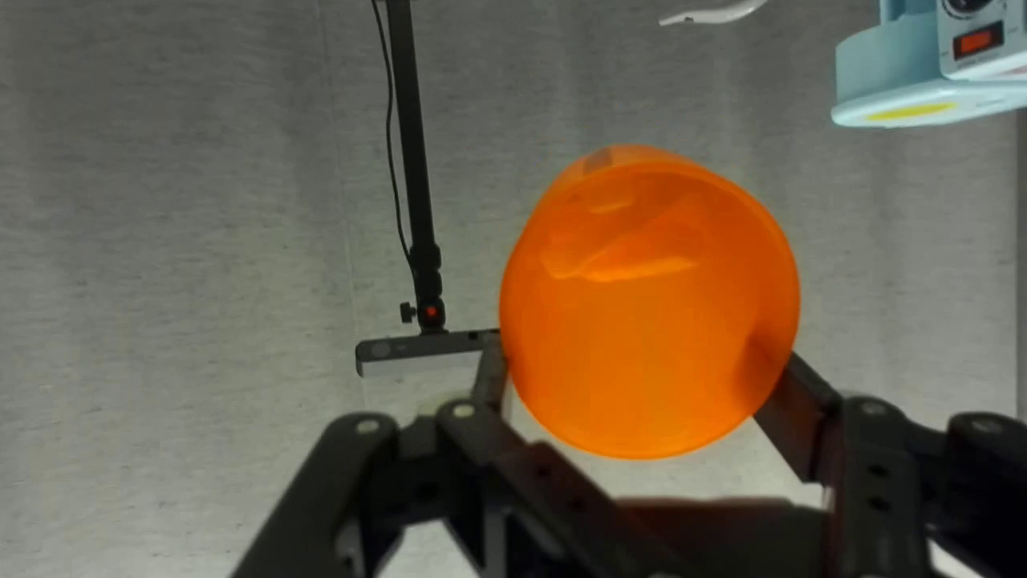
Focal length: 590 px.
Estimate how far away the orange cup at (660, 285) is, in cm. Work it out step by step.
Physical span ≈ 8.3 cm
Edge pixels: (577, 448), (717, 175)
Apparent span = √((717 − 577)² + (448 − 175)²) = 307 px
Depth = focal length × physical span ÷ apparent span = 590 × 8.3 ÷ 307 = 16.0 cm
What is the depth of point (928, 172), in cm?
112.2
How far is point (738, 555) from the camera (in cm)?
8.5
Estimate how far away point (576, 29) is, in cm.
104.9
